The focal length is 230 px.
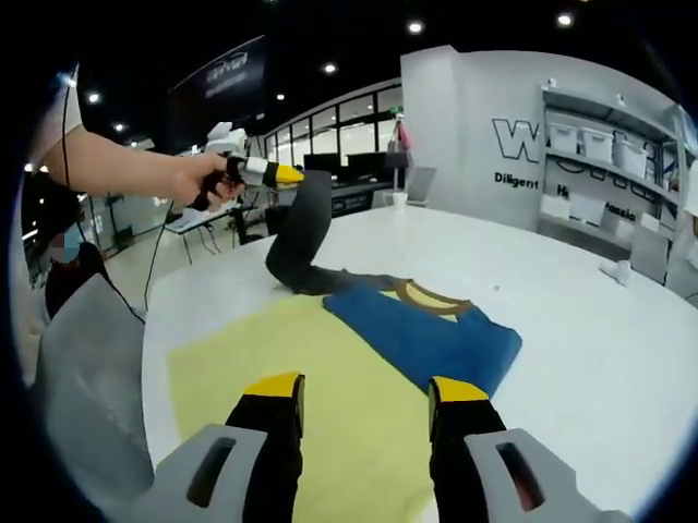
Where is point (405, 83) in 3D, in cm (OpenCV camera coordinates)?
(53.9, -237.3, 213.7)

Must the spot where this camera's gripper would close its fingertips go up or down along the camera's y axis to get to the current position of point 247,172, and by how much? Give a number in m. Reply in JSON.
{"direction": "up", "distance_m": 0.208}

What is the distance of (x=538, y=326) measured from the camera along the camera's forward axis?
28.7 cm

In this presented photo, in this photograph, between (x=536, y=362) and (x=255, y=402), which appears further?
(x=536, y=362)

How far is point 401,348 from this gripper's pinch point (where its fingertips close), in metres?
0.164

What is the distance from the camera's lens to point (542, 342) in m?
0.254

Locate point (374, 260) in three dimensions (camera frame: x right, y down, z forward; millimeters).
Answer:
(29, -27, 540)

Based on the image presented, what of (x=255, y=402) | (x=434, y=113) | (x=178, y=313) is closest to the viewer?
(x=255, y=402)

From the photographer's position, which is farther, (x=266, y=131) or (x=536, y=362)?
(x=266, y=131)

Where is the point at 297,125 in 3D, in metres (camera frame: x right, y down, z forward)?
(-1.628, -3.684, 4.787)

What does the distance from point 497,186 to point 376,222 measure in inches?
80.72

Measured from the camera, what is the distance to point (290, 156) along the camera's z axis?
17.118 ft

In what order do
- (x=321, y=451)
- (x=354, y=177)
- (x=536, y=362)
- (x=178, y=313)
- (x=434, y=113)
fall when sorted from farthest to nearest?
1. (x=354, y=177)
2. (x=434, y=113)
3. (x=178, y=313)
4. (x=536, y=362)
5. (x=321, y=451)

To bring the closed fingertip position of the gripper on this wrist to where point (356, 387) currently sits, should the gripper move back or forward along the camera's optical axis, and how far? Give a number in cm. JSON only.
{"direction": "forward", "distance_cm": 10.5}

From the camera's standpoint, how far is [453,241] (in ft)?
2.131

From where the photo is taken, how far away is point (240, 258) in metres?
0.608

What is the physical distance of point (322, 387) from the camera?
23.4cm

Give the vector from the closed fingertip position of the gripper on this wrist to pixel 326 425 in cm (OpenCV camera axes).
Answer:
(-4.6, 9.6, 6.2)

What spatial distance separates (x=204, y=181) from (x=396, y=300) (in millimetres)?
371

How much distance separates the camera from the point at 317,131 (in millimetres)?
4450

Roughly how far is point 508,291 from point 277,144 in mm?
6711

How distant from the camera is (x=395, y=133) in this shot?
2382 mm

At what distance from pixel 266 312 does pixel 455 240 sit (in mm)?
555

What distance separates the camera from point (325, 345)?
0.968ft

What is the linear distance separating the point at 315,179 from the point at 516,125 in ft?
8.436

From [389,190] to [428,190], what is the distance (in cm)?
67.3

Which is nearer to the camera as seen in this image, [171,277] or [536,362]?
[536,362]
